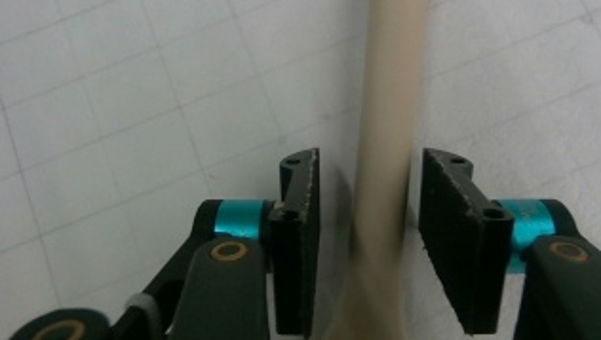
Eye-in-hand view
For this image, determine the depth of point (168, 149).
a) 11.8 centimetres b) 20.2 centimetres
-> a
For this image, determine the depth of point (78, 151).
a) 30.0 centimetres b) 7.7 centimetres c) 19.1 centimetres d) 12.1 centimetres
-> d
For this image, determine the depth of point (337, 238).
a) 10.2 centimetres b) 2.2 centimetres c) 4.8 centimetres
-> a
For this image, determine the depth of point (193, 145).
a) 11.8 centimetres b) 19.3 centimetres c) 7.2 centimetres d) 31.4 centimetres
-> a
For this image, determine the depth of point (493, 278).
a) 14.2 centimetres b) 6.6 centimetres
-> b
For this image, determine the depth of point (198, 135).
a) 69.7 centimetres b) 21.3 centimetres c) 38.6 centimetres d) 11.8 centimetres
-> d
